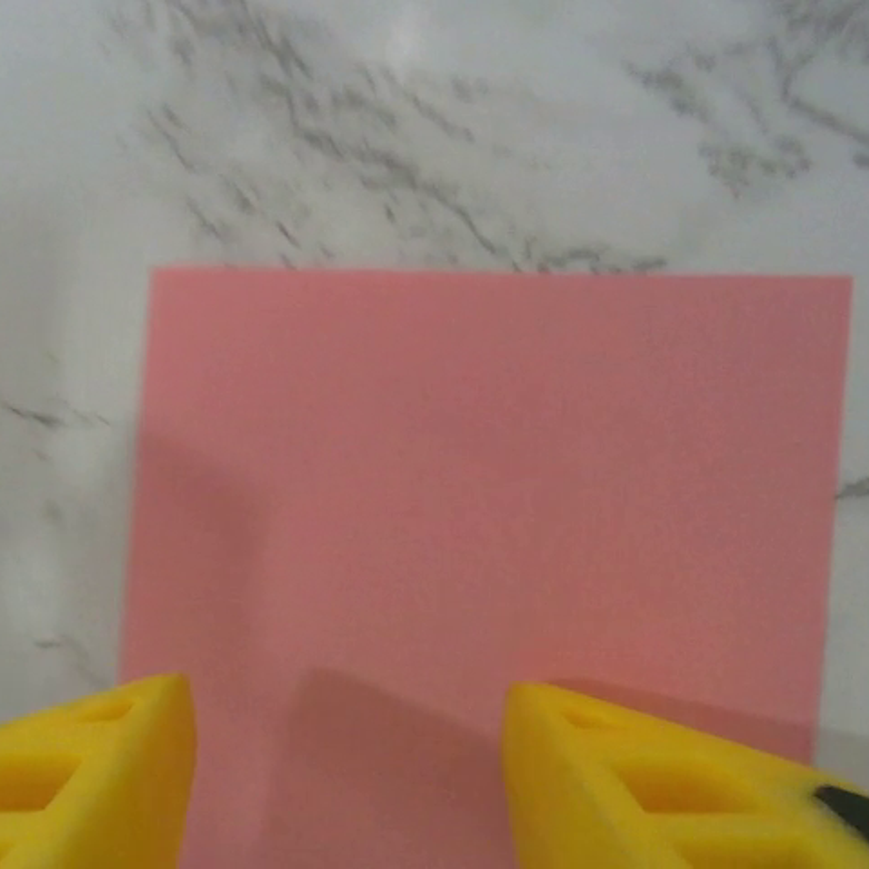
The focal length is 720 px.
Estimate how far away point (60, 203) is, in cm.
12.5
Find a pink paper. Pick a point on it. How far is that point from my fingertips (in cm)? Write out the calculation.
Where the fingertips would meet: at (350, 715), depth ≈ 9.3 cm
Pink paper: at (428, 489), depth ≈ 10.2 cm
Forward = object depth - fingertip depth = 10.2 - 9.3 = 0.9 cm
Right of the fingertips ≈ 1.1 cm
Down from the fingertips ≈ -2.9 cm
Total distance = √(forward² + right² + down²) = √(0.9² + 1.1² + (-2.9)²) = 3.2 cm
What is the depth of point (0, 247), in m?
0.129
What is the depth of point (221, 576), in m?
0.113
